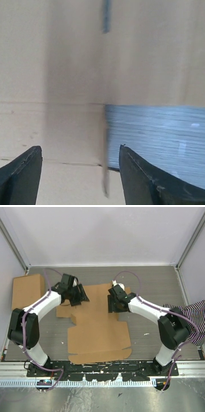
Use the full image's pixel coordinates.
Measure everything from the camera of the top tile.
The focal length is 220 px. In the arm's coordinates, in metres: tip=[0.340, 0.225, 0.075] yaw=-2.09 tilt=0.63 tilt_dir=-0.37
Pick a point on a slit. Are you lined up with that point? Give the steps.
Slit: pixel (106, 6)
Where the gripper would land if lowered vertically: (86, 126)
Error right in the picture ~ 0.016 m
Error up in the picture ~ 0.099 m
Picture right, in the arm's axes = (cos(yaw), sin(yaw)) = (cos(-2.09), sin(-2.09)) = (-0.496, -0.868)
Picture up, in the arm's axes = (-sin(yaw), cos(yaw)) = (0.868, -0.496)
Move = error right * picture right + error up * picture up = 0.016 * (-0.496, -0.868) + 0.099 * (0.868, -0.496) = (0.078, -0.063) m
Target = tip + move = (0.340, 0.225) + (0.078, -0.063) = (0.418, 0.162) m
Length of the move = sqrt(0.078**2 + (-0.063)**2) = 0.100 m
Lined up (within 0.02 m)? 0.100 >= 0.02, so no
